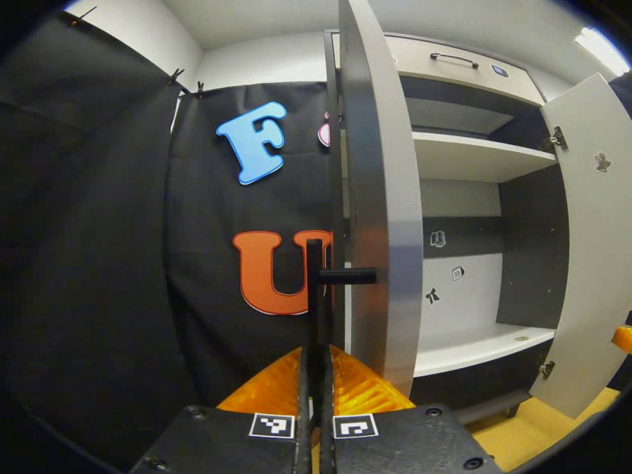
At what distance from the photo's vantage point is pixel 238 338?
63.3 cm

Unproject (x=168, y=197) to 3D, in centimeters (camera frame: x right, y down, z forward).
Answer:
(-43.5, -13.3, 65.0)

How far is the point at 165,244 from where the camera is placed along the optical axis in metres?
0.64

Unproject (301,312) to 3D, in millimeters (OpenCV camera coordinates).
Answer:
(-39, 227, 646)

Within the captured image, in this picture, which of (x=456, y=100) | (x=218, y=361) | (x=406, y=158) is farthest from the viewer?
(x=218, y=361)

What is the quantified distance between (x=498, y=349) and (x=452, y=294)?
256mm

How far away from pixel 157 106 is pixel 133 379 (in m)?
0.86

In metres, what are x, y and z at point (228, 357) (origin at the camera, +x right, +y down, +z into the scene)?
(-0.255, 0.396, 0.629)

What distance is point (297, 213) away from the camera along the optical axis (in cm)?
69.4

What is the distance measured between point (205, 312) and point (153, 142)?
58.0 cm

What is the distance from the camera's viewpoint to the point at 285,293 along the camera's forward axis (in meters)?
0.65

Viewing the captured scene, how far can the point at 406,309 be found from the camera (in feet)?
0.33

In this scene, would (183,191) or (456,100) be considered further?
(183,191)

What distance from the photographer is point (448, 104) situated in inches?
15.55

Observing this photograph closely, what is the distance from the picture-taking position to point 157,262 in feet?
1.92

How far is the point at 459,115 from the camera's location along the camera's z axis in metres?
0.44

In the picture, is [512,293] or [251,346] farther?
[251,346]

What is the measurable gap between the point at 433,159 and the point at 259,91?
699 mm

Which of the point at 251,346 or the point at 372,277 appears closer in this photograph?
the point at 372,277

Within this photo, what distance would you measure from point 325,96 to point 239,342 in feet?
3.03

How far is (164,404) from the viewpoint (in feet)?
1.43

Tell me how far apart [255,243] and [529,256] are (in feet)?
2.31

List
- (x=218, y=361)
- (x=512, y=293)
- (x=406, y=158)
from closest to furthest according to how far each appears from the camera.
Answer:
1. (x=406, y=158)
2. (x=512, y=293)
3. (x=218, y=361)
